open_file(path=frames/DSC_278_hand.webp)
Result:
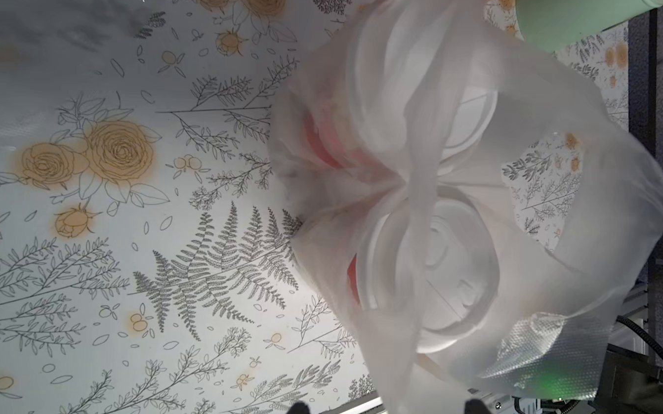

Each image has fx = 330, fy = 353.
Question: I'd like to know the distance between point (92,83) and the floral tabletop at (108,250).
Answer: 113 mm

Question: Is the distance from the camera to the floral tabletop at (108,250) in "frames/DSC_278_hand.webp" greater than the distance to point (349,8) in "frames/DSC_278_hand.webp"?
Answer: No

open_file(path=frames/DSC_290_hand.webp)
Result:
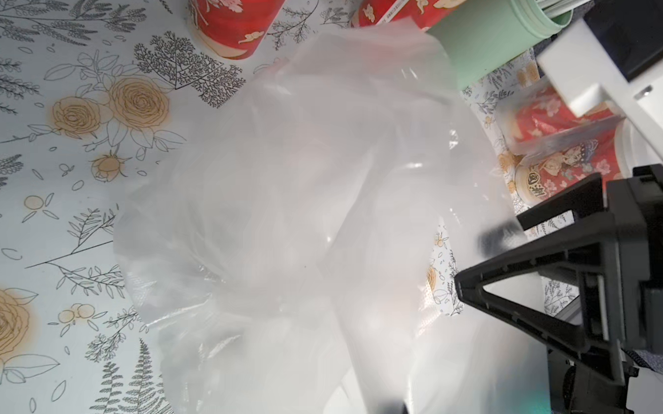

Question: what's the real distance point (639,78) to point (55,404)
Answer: 368 mm

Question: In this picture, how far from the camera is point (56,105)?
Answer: 278 mm

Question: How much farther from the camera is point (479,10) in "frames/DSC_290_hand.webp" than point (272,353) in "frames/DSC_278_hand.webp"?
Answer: 49 mm

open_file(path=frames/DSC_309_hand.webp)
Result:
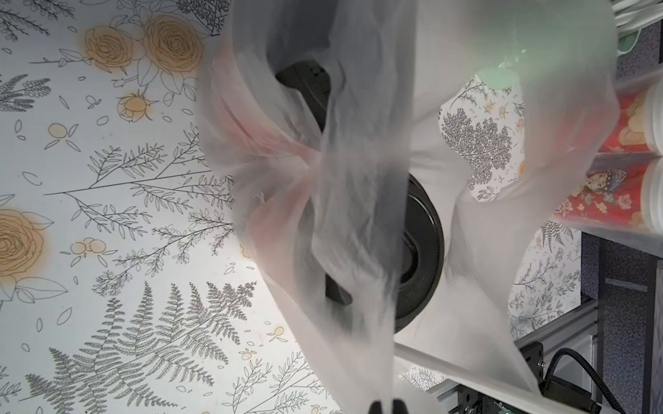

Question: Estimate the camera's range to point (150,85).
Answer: 283 mm

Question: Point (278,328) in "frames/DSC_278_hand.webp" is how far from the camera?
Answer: 318 mm

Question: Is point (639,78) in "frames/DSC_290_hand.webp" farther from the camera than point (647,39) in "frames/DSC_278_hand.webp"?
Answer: No

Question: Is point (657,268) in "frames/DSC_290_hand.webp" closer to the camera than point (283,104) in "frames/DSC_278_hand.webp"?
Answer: Yes

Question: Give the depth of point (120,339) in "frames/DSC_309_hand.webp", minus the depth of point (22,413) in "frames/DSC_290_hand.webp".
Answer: 38 mm

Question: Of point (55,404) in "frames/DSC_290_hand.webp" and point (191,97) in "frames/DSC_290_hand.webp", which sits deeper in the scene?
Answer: Point (191,97) in "frames/DSC_290_hand.webp"

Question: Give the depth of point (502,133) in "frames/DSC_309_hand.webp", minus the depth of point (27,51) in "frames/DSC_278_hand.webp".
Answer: 198 mm

